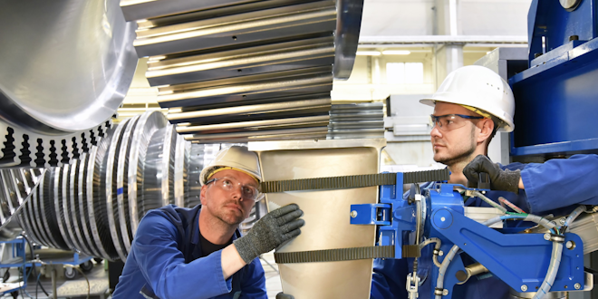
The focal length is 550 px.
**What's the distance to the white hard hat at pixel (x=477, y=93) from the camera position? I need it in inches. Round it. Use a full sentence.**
The camera sees the white hard hat at pixel (x=477, y=93) at a depth of 70 inches.

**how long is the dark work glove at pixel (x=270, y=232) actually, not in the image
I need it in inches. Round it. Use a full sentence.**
From one end to the other, the dark work glove at pixel (x=270, y=232) is roughly 8 inches.

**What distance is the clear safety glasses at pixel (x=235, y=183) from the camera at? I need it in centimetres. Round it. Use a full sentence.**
From the lens, the clear safety glasses at pixel (x=235, y=183) is about 194 centimetres away.

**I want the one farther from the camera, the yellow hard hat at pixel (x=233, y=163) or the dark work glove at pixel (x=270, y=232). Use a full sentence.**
Between the yellow hard hat at pixel (x=233, y=163) and the dark work glove at pixel (x=270, y=232), the object deeper in the scene is the yellow hard hat.

